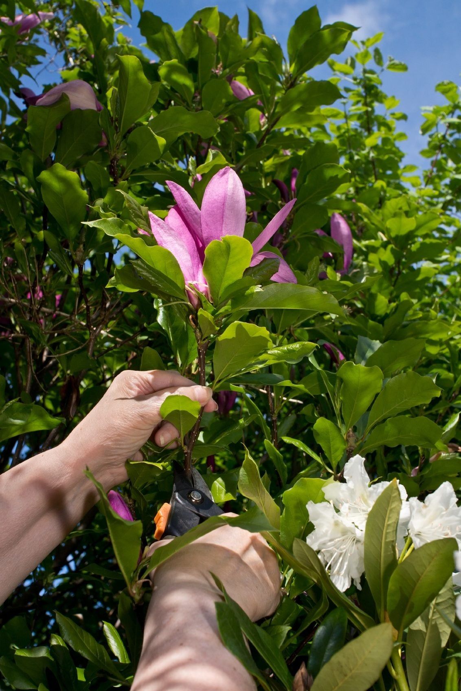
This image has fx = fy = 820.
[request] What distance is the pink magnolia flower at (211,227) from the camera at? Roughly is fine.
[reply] about 78 cm
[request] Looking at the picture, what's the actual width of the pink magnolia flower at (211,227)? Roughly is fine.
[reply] about 13 cm
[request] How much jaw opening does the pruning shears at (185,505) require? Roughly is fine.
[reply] about 5 cm
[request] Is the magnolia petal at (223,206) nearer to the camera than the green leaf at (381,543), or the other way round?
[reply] the green leaf
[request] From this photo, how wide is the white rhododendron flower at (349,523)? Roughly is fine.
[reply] about 11 cm
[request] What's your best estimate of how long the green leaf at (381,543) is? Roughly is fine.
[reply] about 11 cm
